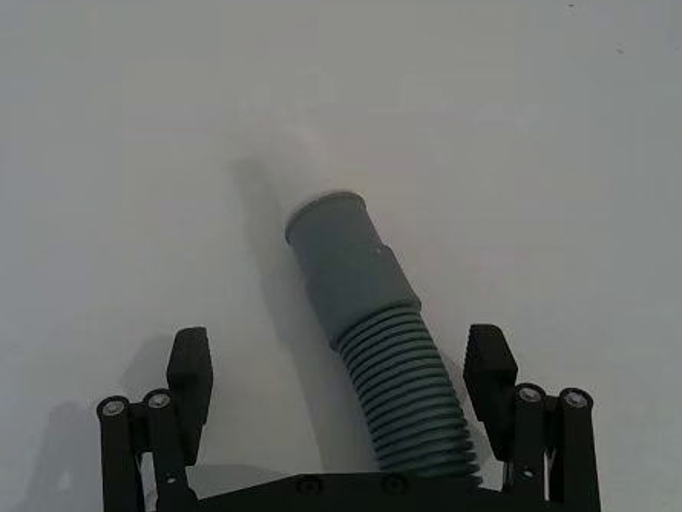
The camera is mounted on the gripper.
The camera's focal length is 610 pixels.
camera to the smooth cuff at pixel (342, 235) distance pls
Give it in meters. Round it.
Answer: Approximately 0.16 m.
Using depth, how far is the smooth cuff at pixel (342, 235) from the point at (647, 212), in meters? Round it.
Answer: They're about 0.12 m apart.
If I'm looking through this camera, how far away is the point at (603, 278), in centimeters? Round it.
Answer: Looks like 19 cm.
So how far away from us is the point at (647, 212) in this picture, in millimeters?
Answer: 213 mm from the camera.
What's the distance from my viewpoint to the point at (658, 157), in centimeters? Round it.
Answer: The camera is 23 cm from the point at (658, 157).
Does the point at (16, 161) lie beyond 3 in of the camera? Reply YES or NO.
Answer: YES
